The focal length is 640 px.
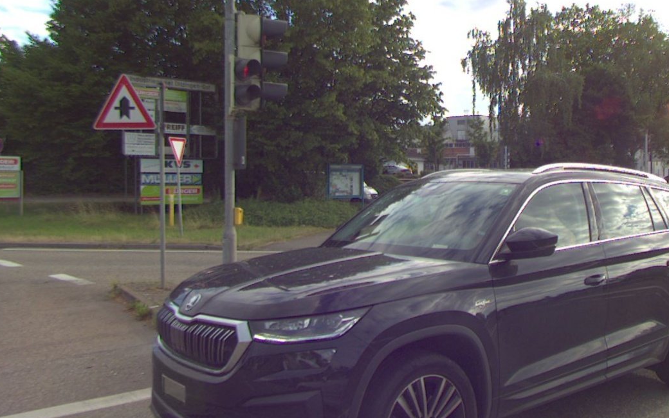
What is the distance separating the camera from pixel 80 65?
24.3 metres

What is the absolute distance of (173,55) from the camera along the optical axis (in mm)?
26591

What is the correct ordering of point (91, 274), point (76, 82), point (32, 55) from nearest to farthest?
1. point (91, 274)
2. point (76, 82)
3. point (32, 55)

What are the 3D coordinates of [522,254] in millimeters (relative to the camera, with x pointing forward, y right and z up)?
(3512, 1066, -249)

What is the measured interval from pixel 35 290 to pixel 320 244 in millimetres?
7016

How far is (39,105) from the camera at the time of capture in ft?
79.8

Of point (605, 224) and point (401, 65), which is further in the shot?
point (401, 65)

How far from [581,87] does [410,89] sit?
17.9 meters

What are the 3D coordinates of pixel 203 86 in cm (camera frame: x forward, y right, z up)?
(2719, -528, 488)

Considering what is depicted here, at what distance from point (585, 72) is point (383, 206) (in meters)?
44.4

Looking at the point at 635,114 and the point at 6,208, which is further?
the point at 635,114

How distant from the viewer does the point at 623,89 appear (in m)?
43.0

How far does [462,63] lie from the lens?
42729 millimetres

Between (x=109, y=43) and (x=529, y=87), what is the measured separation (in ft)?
89.7

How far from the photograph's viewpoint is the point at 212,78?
27.2m

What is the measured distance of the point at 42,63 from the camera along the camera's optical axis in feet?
85.3

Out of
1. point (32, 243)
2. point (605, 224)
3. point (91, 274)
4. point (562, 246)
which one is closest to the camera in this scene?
point (562, 246)

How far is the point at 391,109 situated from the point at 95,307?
21794 mm

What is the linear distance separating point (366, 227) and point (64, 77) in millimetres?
23532

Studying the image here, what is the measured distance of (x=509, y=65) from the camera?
42298 mm

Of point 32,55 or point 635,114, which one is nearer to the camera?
point 32,55

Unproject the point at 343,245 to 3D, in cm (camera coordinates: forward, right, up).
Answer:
(392, 6, -21)

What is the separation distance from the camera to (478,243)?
3.58m
